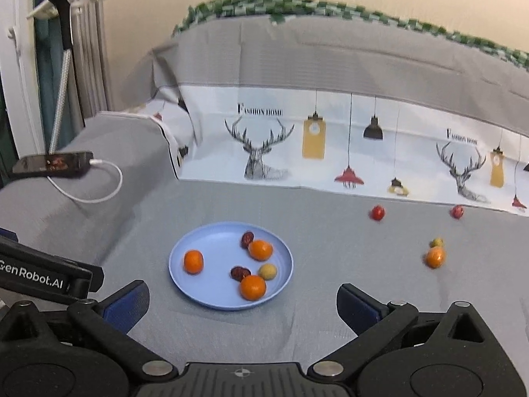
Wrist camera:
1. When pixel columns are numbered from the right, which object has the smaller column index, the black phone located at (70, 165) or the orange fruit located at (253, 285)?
The orange fruit
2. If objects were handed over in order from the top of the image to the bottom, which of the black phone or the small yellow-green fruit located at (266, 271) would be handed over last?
The small yellow-green fruit
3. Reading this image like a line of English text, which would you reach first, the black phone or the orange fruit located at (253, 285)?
The black phone
